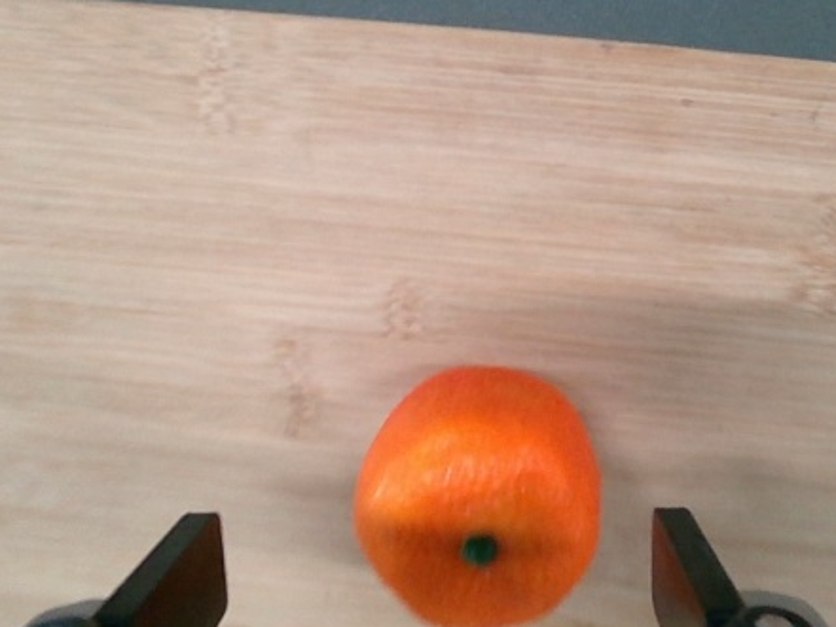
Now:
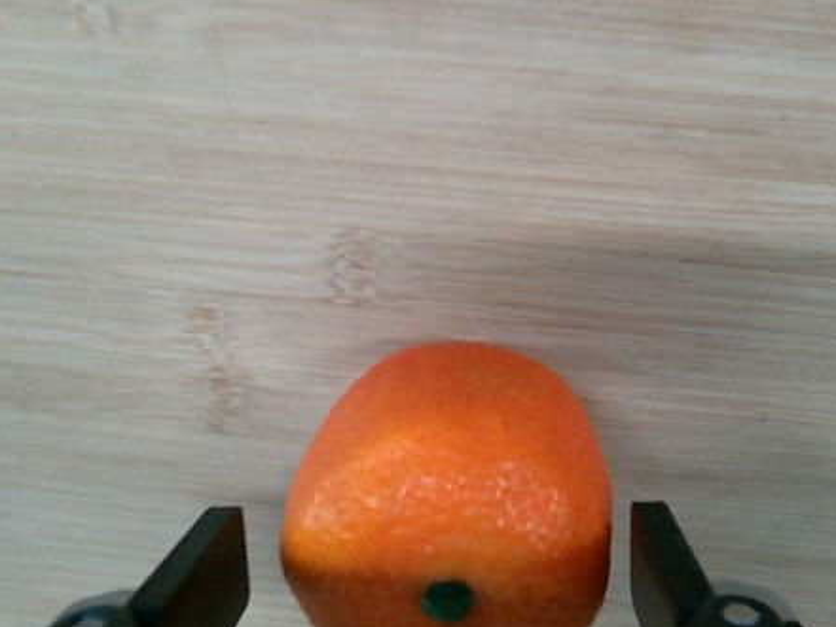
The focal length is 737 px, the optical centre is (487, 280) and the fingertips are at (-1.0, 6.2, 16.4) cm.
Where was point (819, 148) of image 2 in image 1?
[754, 222]
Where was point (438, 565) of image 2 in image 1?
[474, 523]
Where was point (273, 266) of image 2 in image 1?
[343, 307]
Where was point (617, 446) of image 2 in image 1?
[606, 449]
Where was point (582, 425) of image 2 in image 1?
[579, 428]
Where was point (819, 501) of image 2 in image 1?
[766, 494]
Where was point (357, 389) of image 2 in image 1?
[409, 399]
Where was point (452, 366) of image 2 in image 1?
[482, 382]
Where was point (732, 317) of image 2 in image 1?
[694, 348]
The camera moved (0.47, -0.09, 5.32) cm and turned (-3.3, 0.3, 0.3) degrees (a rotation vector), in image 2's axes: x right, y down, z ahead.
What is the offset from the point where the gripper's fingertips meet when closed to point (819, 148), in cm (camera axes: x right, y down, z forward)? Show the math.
In image 1: (754, 222)
Lens distortion: small
With the camera's turn undone = (754, 222) rotated by (3.3, -0.3, -0.3) degrees = (751, 178)
Shift in x = 751 - 819 = -68 px
Pixels from centre = 751 - 487 = 264 px
Depth = (focal length * move right - pixels from centre * move ahead) / shift = (737 * 0.47 - 264 * 5.32) / (-68) = (346.39 - 1404.48) / (-68) = -1058.09 / (-68) = 15.6 cm
Right of the camera = (x - centre x) * depth / focal length = (819 - 487) * 15.6 / 737 = 7.0 cm
Down from the camera = (y - centre y) * depth / focal length = (148 - 280) * 15.6 / 737 = -2.8 cm
Offset = (right, down, depth) - fingertips = (7.0, -2.8, 15.6) - (-1.0, 6.2, 16.4) = (8.0, -9.0, -0.8) cm
If I closed now, would that point be between the fingertips? no
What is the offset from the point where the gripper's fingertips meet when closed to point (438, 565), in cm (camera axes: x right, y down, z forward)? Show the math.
In image 1: (474, 523)
Lens distortion: small
With the camera's turn undone = (474, 523) rotated by (3.3, -0.3, -0.3) degrees = (472, 477)
Shift in y = 477 - 565 = -88 px
Pixels from centre = 477 - 280 = 197 px
Depth = (focal length * move down - pixels from centre * move ahead) / shift = (737 * (-0.09) - 197 * 5.32) / (-88) = (-66.33 - 1048.04) / (-88) = -1114.37 / (-88) = 12.7 cm
Right of the camera = (x - centre x) * depth / focal length = (438 - 487) * 12.7 / 737 = -0.8 cm
Down from the camera = (y - centre y) * depth / focal length = (565 - 280) * 12.7 / 737 = 4.9 cm
Offset = (right, down, depth) - fingertips = (-0.8, 4.9, 12.7) - (-1.0, 6.2, 16.4) = (0.2, -1.3, -3.7) cm
If I closed now, would that point be between the fingertips? maybe
